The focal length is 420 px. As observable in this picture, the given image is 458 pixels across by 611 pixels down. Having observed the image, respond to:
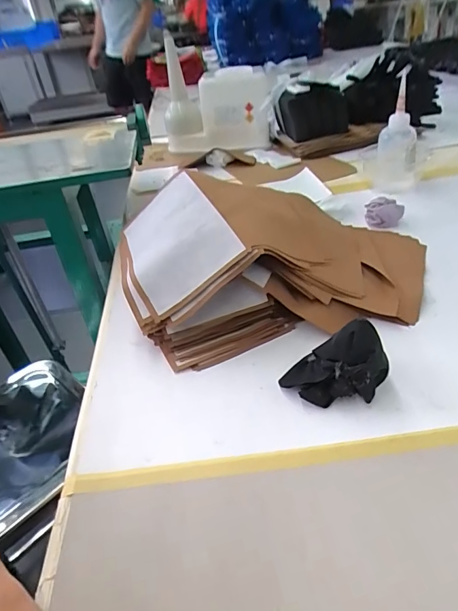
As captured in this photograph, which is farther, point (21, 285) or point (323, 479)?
point (21, 285)

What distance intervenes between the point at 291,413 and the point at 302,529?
10.2 cm

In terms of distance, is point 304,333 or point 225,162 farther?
point 225,162

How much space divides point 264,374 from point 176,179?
0.874 ft

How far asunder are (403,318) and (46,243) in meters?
0.88

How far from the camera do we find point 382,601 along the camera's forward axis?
0.25 meters

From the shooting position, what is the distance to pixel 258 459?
332 millimetres

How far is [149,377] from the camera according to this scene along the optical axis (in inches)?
16.60

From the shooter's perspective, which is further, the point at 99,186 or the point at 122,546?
the point at 99,186

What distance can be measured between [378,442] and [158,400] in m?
0.20

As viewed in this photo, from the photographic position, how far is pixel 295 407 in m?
0.37

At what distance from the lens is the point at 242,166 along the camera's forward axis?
90.2 cm

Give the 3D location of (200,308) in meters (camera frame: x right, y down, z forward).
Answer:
(-0.030, 0.003, 0.431)

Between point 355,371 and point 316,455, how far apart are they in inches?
2.94

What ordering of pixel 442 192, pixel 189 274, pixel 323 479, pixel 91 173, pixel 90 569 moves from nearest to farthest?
pixel 90 569, pixel 323 479, pixel 189 274, pixel 91 173, pixel 442 192

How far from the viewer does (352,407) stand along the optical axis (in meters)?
0.37

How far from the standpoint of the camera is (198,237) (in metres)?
0.44

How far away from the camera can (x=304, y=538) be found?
282 millimetres

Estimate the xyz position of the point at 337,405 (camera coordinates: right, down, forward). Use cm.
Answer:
(9.5, 8.7, 37.0)

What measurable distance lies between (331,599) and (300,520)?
0.05 metres

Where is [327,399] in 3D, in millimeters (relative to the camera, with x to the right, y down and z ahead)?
(86, 82, 368)

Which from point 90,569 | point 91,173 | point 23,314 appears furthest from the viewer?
point 23,314

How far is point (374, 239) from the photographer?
1.954 ft
